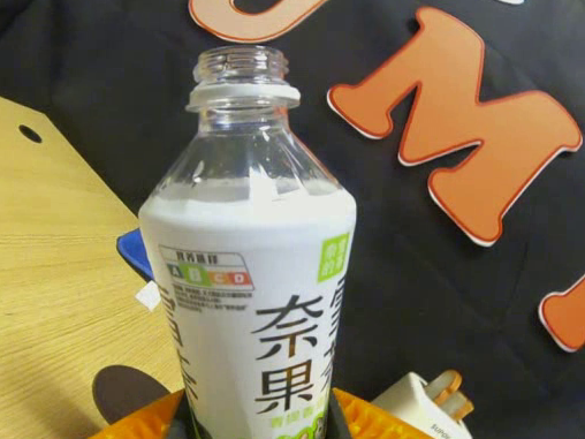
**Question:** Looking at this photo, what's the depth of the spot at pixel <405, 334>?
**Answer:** About 55.3 centimeters.

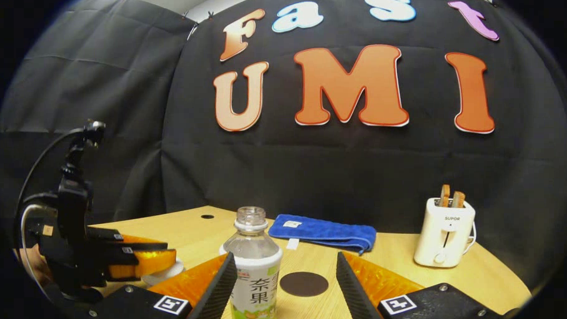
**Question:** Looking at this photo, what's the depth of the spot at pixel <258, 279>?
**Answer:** About 15.8 centimeters.

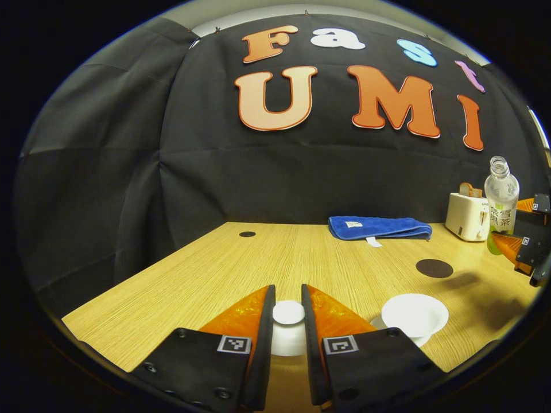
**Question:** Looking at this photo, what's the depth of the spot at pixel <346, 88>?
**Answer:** About 49.5 centimeters.

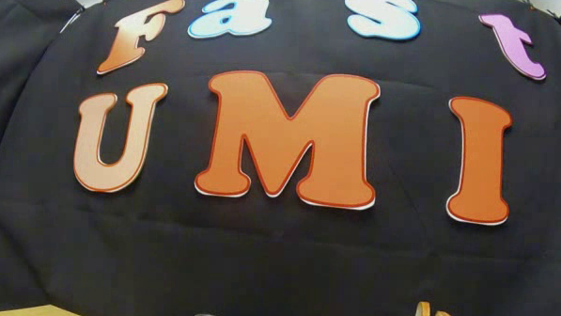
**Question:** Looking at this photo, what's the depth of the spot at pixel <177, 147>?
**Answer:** About 66.0 centimeters.

